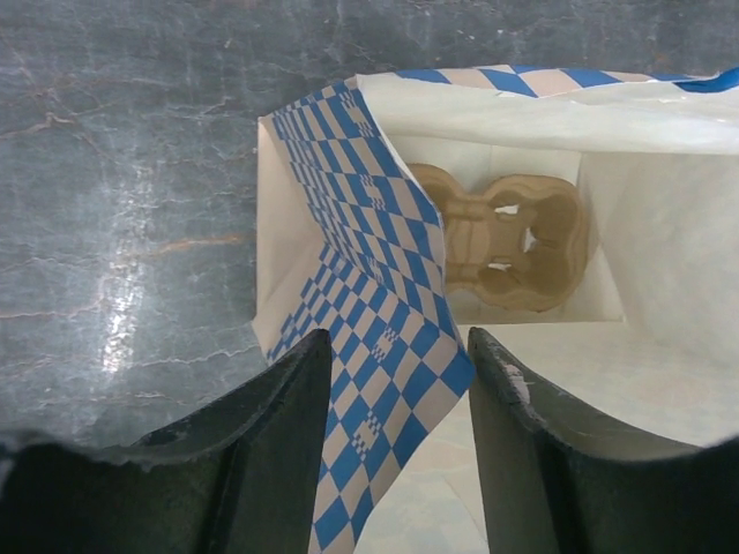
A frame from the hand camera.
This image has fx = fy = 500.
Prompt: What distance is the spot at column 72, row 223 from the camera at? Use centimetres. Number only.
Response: 33.8

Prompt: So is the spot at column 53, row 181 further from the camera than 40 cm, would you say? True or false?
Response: False.

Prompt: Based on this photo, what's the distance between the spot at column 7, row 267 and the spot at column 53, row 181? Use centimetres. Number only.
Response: 6.2

